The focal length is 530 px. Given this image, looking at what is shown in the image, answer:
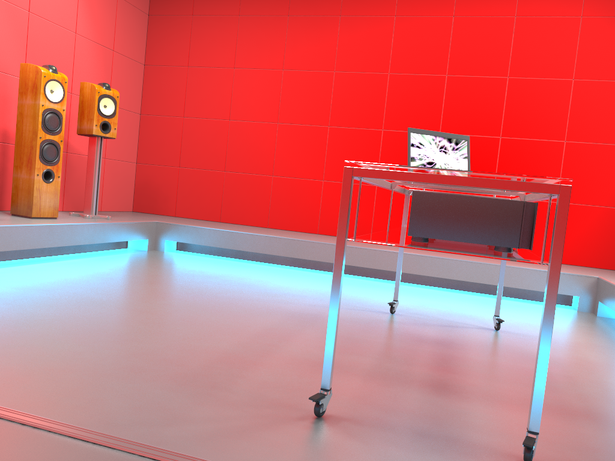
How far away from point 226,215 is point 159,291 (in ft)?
7.88

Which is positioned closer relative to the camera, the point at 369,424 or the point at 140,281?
the point at 369,424

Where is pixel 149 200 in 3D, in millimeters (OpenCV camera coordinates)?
(-1621, -304, 5455)

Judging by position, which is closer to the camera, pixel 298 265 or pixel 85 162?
pixel 298 265

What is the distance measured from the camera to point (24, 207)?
362 cm

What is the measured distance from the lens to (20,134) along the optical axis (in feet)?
11.9

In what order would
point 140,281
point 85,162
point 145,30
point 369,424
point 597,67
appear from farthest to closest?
point 145,30, point 85,162, point 597,67, point 140,281, point 369,424

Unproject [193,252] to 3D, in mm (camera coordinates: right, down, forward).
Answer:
(-1002, 192, 4663)

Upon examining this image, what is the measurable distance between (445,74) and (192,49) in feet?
8.08

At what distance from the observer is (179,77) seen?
5315 mm

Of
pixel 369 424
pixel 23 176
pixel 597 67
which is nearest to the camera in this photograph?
pixel 369 424

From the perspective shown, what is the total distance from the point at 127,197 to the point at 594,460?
4889mm

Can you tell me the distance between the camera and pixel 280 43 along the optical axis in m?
5.01

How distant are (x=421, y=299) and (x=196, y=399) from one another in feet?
7.40

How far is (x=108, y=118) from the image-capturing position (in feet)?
13.7

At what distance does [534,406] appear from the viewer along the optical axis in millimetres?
1287

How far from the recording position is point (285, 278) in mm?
3735

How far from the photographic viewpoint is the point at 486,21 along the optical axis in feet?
14.7

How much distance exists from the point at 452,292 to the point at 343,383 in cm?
240

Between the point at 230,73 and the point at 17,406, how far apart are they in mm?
4314

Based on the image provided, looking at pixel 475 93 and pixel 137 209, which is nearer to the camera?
pixel 475 93

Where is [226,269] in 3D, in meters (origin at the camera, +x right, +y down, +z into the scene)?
(-0.59, 0.29, 3.87)

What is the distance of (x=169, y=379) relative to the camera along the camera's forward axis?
63.0 inches
